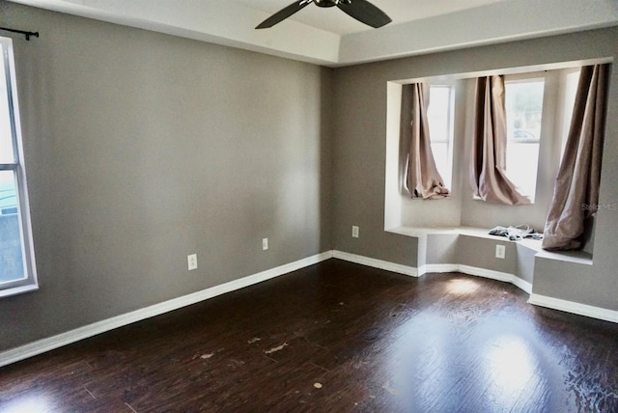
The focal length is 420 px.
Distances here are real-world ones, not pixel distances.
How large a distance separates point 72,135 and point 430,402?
2.77 m

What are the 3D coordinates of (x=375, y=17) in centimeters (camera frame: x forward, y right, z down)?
(248, 39, -112)

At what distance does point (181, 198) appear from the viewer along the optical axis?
3465 mm

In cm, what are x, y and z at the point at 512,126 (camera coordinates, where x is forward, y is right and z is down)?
(442, 214, -84)

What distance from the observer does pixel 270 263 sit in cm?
432

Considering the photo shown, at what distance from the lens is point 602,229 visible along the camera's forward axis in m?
3.26

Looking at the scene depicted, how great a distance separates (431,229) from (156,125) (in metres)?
3.03

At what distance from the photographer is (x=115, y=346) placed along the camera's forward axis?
9.38 feet

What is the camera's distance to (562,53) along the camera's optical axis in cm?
328

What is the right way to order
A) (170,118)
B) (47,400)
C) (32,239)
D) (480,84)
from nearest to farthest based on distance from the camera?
1. (47,400)
2. (32,239)
3. (170,118)
4. (480,84)

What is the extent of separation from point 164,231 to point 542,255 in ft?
10.5

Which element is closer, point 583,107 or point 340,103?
point 583,107

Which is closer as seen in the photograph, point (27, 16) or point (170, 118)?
point (27, 16)

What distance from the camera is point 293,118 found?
172 inches

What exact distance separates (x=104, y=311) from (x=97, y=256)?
421 mm

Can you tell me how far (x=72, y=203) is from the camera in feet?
9.34

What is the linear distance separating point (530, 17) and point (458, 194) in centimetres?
206

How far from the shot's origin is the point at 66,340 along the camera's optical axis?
288 centimetres

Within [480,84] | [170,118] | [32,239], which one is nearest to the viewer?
[32,239]

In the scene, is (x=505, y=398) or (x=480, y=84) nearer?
(x=505, y=398)

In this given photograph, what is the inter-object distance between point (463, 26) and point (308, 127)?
1.79m

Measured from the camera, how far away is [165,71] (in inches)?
128

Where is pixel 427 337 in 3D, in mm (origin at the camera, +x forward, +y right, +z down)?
(3027, 855, 946)
